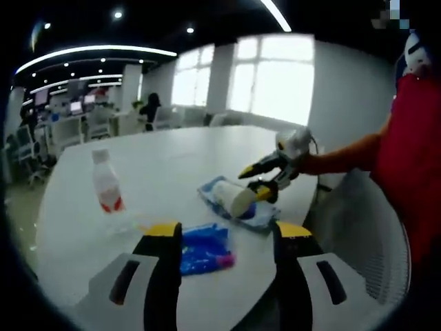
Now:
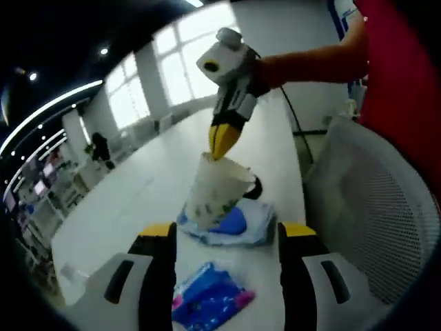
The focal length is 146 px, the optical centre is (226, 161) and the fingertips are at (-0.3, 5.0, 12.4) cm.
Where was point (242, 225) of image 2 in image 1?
[251, 213]
